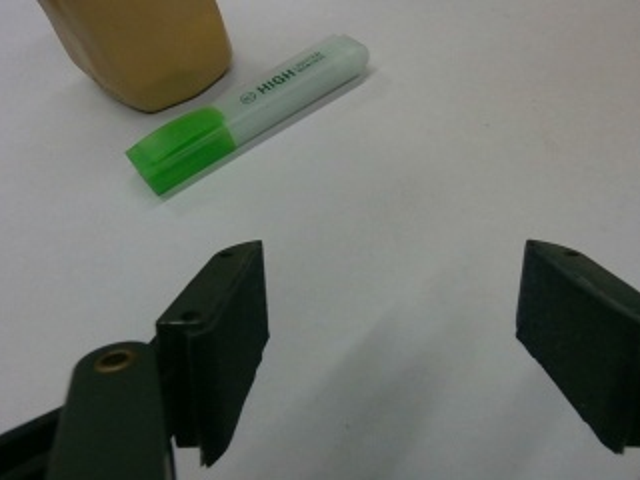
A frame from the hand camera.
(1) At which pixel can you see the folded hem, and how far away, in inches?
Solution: There isn't a folded hem in this view.
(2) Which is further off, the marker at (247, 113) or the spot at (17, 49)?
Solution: The spot at (17, 49) sits farther back.
